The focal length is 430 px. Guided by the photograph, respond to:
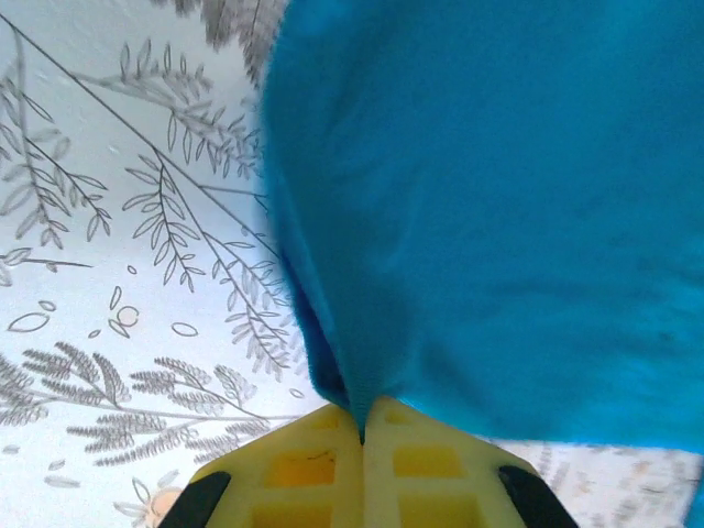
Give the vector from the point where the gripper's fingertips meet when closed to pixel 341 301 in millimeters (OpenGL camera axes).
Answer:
(-7, 21, -64)

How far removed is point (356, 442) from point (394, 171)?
0.346 ft

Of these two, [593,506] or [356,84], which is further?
[593,506]

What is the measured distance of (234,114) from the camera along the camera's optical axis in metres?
0.126

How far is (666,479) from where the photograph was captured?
30.5 centimetres

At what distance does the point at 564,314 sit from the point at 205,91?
0.183m

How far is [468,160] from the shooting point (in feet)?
0.544

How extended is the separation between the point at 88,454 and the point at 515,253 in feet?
0.566

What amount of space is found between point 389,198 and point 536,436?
155 mm

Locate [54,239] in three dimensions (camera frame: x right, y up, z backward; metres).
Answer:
(-0.080, 0.007, -0.113)

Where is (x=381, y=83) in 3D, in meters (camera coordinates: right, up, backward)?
(0.009, 0.061, -0.144)

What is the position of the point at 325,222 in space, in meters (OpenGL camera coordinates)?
(-0.011, 0.015, -0.149)

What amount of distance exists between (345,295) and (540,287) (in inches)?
3.79

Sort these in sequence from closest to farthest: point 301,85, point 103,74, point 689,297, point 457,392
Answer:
1. point 103,74
2. point 301,85
3. point 457,392
4. point 689,297

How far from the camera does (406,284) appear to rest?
6.63 inches

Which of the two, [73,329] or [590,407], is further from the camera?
[590,407]

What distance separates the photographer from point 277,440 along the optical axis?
73mm

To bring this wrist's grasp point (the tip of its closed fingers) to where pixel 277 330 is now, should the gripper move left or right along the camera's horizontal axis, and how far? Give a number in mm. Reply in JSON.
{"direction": "left", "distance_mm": 29}

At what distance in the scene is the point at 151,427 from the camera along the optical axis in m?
0.135

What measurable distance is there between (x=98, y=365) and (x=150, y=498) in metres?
0.050

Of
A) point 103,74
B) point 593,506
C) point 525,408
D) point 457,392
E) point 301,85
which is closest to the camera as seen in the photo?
point 103,74

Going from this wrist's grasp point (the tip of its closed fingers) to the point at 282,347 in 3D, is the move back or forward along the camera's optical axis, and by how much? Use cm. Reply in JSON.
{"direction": "forward", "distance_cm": 5.6}

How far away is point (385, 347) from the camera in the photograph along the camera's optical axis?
6.64 inches

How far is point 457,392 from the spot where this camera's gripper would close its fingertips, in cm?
11.1

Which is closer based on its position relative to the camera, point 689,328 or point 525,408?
point 525,408

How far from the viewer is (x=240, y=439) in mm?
150

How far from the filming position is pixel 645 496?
11.67 inches
